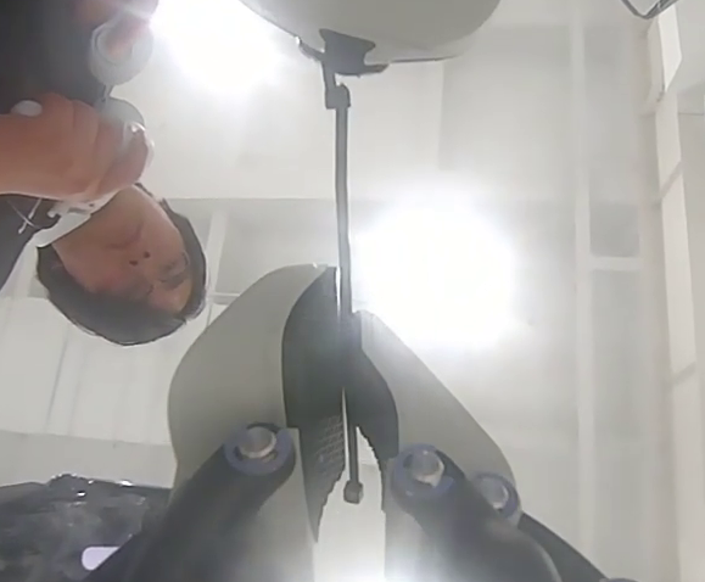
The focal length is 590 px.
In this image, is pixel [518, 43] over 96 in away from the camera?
Yes.

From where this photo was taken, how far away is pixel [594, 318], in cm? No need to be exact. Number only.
492

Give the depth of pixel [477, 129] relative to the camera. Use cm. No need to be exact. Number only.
559

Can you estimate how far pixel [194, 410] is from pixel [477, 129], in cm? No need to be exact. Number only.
583

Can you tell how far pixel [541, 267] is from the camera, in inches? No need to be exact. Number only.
202

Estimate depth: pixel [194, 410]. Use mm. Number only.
96

